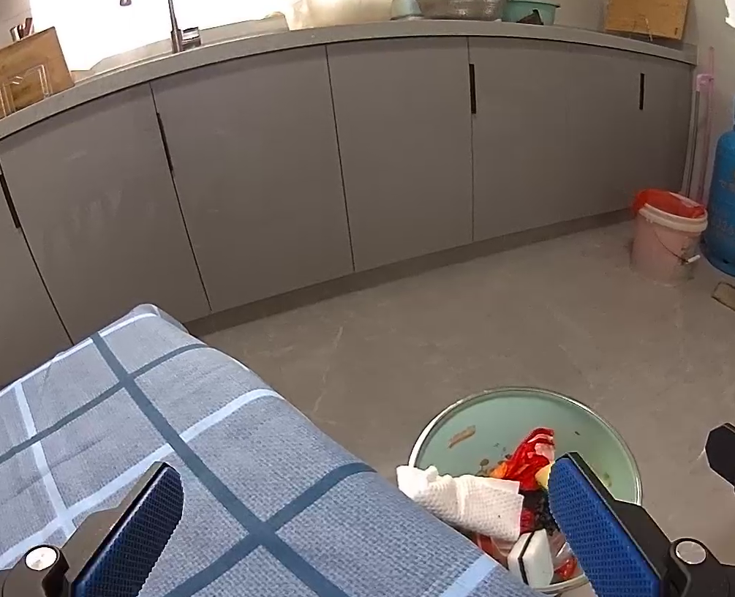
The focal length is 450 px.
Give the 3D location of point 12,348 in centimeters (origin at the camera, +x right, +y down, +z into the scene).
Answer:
(-101.6, 12.0, 99.6)

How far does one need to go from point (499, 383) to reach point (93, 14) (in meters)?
1.70

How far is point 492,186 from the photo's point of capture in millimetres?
1347

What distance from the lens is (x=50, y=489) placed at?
25.5cm

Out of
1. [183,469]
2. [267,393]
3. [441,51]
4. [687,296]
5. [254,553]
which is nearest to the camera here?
[254,553]

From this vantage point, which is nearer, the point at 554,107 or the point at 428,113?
the point at 428,113

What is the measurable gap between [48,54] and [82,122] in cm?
54.0

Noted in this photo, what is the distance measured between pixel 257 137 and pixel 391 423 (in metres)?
0.74

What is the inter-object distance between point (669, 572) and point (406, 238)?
4.255ft

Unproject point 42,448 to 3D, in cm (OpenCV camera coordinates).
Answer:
(-27.2, 11.9, 29.0)

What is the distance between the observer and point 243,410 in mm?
318

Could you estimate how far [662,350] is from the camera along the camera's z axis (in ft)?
3.35

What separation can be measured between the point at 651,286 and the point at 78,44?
6.819 feet

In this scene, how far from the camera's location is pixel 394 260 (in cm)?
135.5

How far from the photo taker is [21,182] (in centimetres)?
83.5

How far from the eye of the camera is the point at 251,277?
1.21 metres

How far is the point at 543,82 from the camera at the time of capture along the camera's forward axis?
1.22 m

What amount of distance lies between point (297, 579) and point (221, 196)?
39.79 inches

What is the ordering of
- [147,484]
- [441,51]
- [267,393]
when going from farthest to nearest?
1. [441,51]
2. [267,393]
3. [147,484]

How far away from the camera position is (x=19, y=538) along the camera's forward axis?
21.5 centimetres

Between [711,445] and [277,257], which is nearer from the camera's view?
[711,445]

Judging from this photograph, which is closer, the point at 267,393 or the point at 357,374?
the point at 267,393

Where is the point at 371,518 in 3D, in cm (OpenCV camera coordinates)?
(0.2, 12.4, 23.4)
